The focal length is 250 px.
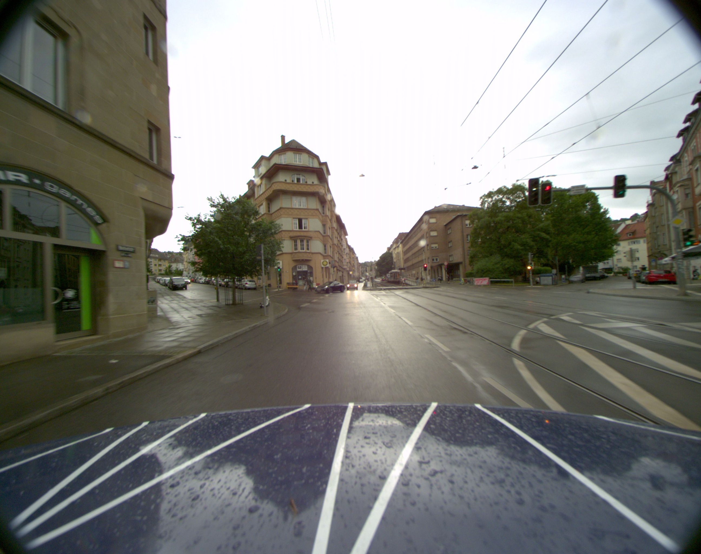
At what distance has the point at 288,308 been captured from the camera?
1463 cm

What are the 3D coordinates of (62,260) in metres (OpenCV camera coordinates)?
(-6.66, -0.44, 5.67)

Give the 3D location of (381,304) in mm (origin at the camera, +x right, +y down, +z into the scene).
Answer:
(1833, 1518, 15130)

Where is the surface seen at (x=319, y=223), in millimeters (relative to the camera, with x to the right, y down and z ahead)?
(-4777, -8156, 36018)

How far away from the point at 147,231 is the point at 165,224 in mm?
547

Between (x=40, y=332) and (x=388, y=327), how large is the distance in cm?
822

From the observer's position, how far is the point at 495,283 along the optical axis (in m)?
34.9

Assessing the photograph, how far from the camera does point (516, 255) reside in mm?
36461

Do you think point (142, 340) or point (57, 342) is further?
point (142, 340)

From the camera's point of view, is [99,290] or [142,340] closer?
[99,290]

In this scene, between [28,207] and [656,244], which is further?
[656,244]

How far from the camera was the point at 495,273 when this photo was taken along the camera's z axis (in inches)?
1377

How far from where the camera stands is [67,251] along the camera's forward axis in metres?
5.53

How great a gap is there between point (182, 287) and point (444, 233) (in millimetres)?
56611

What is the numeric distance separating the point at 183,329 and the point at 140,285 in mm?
1870

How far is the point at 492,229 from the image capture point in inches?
1496

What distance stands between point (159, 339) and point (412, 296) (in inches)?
645

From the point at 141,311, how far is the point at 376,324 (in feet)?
23.9

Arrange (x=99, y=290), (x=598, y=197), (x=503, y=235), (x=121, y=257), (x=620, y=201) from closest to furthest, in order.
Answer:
(x=99, y=290) < (x=121, y=257) < (x=620, y=201) < (x=503, y=235) < (x=598, y=197)

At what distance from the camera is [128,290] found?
22.5 ft

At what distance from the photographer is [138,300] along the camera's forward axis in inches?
281

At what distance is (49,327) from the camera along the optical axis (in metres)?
5.14

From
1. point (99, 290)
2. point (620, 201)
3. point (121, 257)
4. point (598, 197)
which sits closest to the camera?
point (99, 290)
